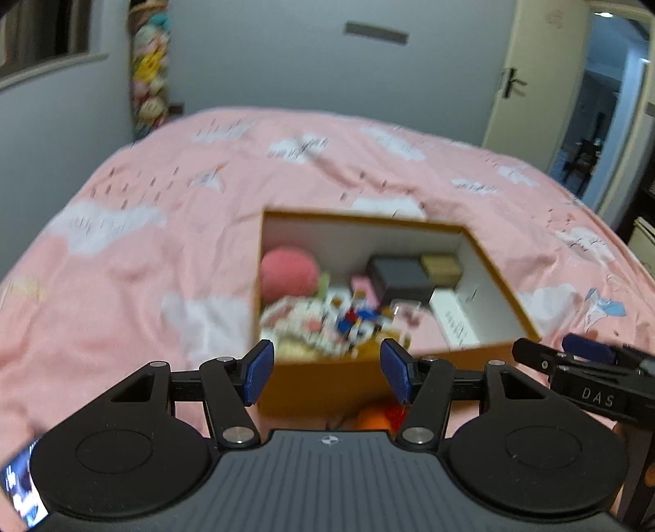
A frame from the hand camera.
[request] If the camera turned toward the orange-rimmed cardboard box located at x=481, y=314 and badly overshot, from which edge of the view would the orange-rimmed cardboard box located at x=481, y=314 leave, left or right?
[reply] left
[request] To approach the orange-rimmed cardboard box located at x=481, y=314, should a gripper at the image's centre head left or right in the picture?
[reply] right
